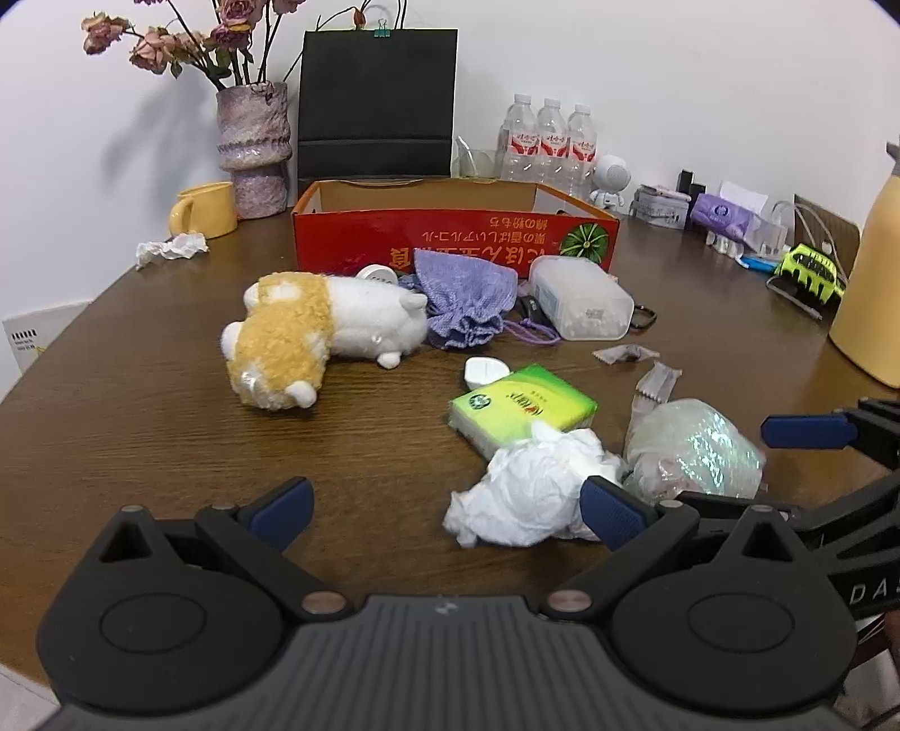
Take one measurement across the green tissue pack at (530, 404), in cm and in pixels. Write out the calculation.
Actual size ≈ 7.0 cm
Endpoints: (457, 430), (576, 389)
Size in pixels = sqrt((576 - 457)^2 + (430 - 389)^2) = 126 px
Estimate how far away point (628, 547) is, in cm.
7.5
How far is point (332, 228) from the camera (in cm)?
35.1
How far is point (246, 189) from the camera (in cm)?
60.3
